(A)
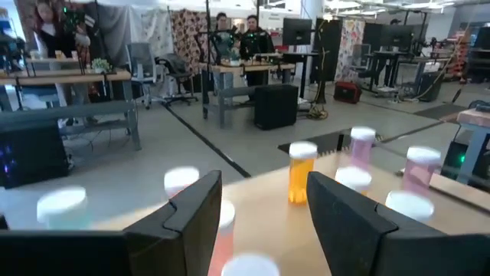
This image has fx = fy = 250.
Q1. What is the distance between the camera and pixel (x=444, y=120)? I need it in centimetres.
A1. I'd estimate 368 cm.

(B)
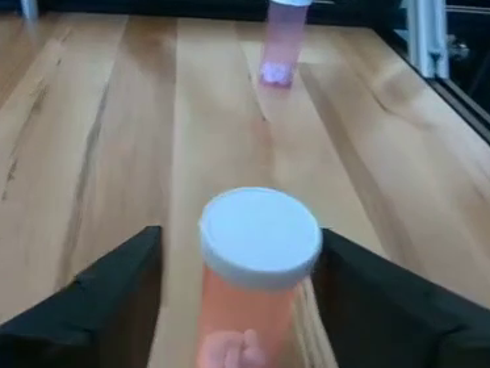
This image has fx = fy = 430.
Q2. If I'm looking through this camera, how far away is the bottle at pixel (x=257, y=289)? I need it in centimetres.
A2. 9 cm.

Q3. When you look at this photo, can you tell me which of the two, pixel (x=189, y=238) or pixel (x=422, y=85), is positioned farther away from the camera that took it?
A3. Farther: pixel (x=422, y=85)

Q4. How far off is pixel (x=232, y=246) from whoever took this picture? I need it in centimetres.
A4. 9 cm.

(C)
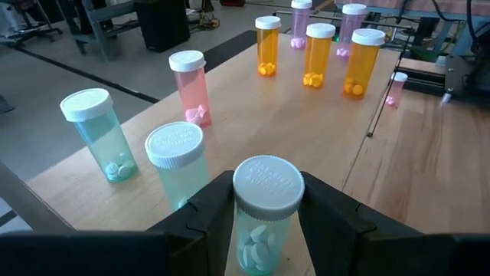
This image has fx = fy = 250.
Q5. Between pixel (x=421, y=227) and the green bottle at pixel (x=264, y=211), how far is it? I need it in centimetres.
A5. Estimated: 31 cm.

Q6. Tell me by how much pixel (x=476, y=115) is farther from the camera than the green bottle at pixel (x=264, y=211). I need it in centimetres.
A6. About 38 cm.

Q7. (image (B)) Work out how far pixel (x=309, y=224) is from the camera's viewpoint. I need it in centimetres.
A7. Depth: 10 cm.

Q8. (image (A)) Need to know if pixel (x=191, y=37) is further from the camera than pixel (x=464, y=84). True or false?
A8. False.

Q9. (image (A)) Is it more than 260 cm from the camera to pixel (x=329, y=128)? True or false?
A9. True.

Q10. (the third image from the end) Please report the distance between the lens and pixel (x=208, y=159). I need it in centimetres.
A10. 244 cm or so.

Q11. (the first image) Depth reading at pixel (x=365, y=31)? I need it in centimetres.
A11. That's 485 cm.

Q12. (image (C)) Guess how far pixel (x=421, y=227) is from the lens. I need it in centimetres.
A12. It's about 30 cm away.

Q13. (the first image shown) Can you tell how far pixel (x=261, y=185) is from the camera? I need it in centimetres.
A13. That's 29 cm.

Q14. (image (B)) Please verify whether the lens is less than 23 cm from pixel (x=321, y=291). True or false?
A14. True.

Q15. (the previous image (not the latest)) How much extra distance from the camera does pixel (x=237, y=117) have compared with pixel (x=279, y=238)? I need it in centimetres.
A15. It's 16 cm deeper.

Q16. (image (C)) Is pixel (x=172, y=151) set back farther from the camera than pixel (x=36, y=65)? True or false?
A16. False.

